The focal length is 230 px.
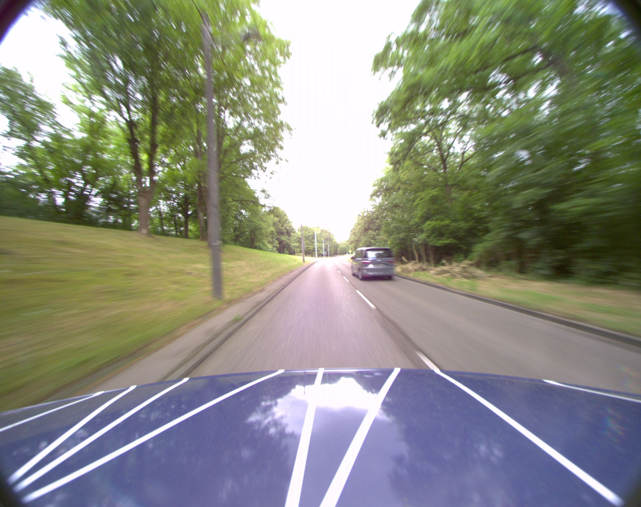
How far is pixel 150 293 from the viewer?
21.8 ft

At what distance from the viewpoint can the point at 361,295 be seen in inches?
349

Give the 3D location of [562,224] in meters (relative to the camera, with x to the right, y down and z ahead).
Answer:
(8.72, -1.12, 8.15)

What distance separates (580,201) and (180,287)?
1329 cm

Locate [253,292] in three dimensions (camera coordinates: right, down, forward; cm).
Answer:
(-304, 160, 997)

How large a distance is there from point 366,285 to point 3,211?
2407cm

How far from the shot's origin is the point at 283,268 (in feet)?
73.4

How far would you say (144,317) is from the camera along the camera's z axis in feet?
16.9

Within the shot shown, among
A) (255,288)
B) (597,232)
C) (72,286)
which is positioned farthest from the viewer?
(255,288)

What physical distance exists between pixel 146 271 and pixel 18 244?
3227 mm

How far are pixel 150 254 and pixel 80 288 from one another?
6260mm

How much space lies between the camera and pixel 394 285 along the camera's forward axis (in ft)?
37.6

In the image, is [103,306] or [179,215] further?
[179,215]

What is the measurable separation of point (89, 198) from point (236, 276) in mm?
17836

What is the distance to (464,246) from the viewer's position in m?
14.8

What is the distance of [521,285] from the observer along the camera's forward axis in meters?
8.93

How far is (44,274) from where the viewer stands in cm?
562

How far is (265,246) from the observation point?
6434 centimetres

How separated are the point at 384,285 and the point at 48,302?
37.1 ft

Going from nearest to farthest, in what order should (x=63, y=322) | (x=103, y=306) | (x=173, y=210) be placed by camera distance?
(x=63, y=322), (x=103, y=306), (x=173, y=210)

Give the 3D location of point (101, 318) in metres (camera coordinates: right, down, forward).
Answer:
(-4.61, 1.30, 4.72)

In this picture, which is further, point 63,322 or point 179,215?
point 179,215

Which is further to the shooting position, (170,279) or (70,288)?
(170,279)
